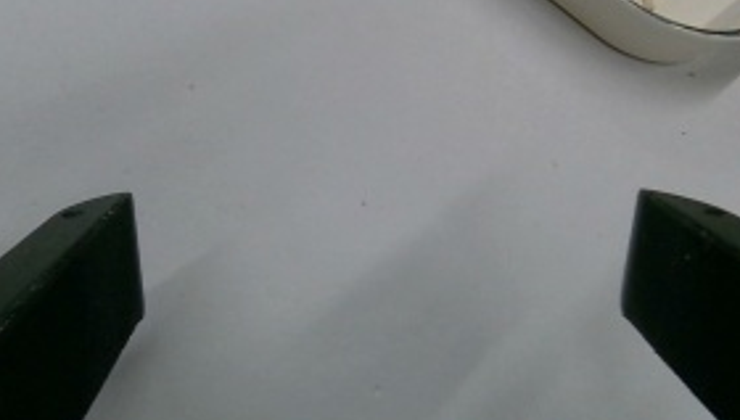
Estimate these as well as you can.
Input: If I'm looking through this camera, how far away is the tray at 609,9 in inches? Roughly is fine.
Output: Seen from the camera, the tray at 609,9 lies at a depth of 6 in.
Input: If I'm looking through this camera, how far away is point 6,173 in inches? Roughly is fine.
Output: Seen from the camera, point 6,173 lies at a depth of 5 in.
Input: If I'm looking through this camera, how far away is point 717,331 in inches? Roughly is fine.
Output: Seen from the camera, point 717,331 lies at a depth of 3 in.
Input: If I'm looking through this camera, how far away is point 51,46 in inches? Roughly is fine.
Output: Seen from the camera, point 51,46 lies at a depth of 5 in.
